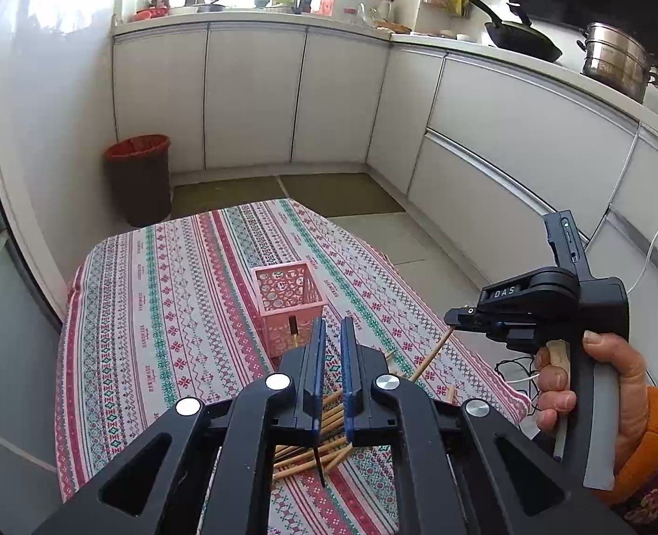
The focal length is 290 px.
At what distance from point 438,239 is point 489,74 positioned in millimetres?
662

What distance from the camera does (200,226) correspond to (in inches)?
21.44

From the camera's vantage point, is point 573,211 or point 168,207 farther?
point 168,207

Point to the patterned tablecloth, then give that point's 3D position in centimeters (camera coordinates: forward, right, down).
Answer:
[171,315], at (38.9, -24.0, 7.5)

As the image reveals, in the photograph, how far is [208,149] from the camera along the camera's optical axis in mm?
1101

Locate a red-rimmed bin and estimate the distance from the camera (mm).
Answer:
(139, 179), 805 mm

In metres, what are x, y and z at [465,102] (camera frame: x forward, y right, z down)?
(0.763, 0.451, -0.544)

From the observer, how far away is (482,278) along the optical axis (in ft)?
2.931

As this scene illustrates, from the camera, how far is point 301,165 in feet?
4.385

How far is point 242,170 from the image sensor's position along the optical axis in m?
1.246

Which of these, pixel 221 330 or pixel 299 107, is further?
pixel 299 107

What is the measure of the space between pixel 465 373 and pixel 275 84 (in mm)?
1190

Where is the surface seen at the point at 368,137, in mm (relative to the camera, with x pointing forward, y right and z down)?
(1338, 195, -650)

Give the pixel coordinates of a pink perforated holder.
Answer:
[291, 305]

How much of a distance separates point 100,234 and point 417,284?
109.4 cm

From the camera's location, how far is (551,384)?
138 millimetres

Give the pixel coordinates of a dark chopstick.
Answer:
(318, 458)

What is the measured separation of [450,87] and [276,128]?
29.45 inches

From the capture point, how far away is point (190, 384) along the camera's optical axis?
316 mm

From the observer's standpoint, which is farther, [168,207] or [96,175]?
[168,207]

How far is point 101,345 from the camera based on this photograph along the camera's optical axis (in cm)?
31.8
